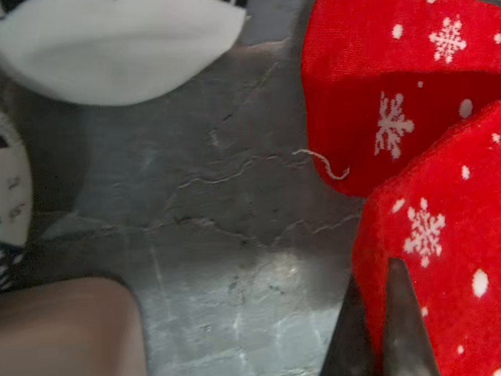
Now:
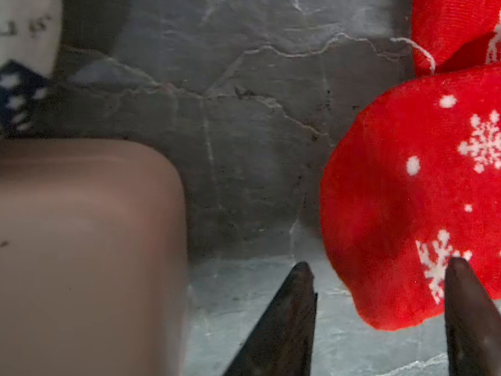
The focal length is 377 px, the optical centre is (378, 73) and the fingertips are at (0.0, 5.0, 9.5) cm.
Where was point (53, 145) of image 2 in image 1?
[29, 293]
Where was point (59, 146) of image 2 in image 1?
[34, 293]
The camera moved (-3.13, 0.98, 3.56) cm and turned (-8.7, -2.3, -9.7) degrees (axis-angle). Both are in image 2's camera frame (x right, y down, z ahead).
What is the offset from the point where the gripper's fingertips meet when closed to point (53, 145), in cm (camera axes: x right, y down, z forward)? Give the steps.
In image 1: (29, 293)
Lens distortion: small, but non-square pixels can throw off triangulation
Depth: about 8.3 cm
Right of the camera = (x - centre x) * depth / focal length = (53 - 378) * 8.3 / 377 = -7.2 cm
Down from the camera = (y - centre y) * depth / focal length = (145 - 73) * 8.3 / 377 = 1.6 cm
Offset = (right, down, depth) - fingertips = (-7.2, 1.6, 8.3) - (0.0, 5.0, 9.5) = (-7.2, -3.4, -1.2) cm
Is that point where the fingertips would close? no
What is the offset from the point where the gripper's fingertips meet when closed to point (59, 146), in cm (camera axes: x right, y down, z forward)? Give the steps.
In image 1: (34, 293)
Lens distortion: small, but non-square pixels can throw off triangulation
Depth: about 8.3 cm
Right of the camera = (x - centre x) * depth / focal length = (59 - 378) * 8.3 / 377 = -7.0 cm
Down from the camera = (y - centre y) * depth / focal length = (146 - 73) * 8.3 / 377 = 1.6 cm
Offset = (right, down, depth) - fingertips = (-7.0, 1.6, 8.3) - (0.0, 5.0, 9.5) = (-7.0, -3.4, -1.2) cm
Is that point where the fingertips would close? no
